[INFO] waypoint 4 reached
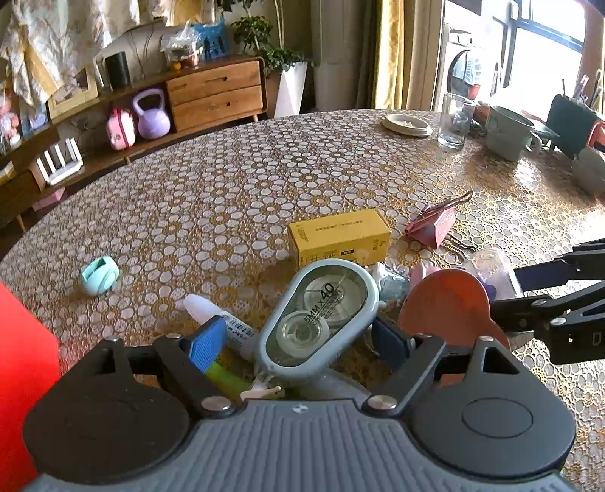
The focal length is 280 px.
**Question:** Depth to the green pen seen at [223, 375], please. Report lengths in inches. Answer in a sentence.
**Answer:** From the viewpoint of this photo, the green pen seen at [223, 375] is 5.5 inches away.

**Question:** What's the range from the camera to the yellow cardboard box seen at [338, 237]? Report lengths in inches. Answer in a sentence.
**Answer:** The camera sees the yellow cardboard box seen at [338, 237] at a depth of 7.5 inches.

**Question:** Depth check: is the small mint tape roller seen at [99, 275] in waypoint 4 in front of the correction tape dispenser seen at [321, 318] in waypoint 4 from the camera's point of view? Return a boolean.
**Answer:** False

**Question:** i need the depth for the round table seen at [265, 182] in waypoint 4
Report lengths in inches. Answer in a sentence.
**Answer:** The depth of the round table seen at [265, 182] in waypoint 4 is 11.8 inches.

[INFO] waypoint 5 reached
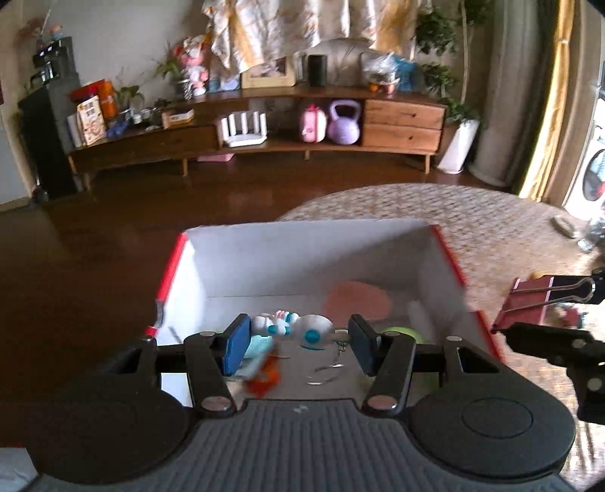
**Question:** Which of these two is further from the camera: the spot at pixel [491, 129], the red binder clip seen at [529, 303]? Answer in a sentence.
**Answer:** Depth comparison of the spot at pixel [491, 129] and the red binder clip seen at [529, 303]: the farther is the spot at pixel [491, 129].

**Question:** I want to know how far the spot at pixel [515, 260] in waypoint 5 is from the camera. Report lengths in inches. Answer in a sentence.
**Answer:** The range from the camera to the spot at pixel [515, 260] in waypoint 5 is 15.7 inches.

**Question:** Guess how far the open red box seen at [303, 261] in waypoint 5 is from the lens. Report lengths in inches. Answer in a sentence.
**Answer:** The distance between the camera and the open red box seen at [303, 261] in waypoint 5 comes out to 12.7 inches.

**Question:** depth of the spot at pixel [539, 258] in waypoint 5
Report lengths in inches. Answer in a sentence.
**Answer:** The photo places the spot at pixel [539, 258] in waypoint 5 at a depth of 15.8 inches.

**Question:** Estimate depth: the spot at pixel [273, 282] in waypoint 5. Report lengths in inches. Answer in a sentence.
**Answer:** The spot at pixel [273, 282] in waypoint 5 sits 13.5 inches from the camera.

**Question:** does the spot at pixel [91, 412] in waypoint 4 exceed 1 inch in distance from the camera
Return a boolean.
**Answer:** True

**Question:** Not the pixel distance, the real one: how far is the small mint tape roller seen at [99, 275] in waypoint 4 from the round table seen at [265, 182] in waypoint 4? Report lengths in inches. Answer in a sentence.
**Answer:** From the small mint tape roller seen at [99, 275] in waypoint 4 to the round table seen at [265, 182] in waypoint 4 it is 7.6 inches.

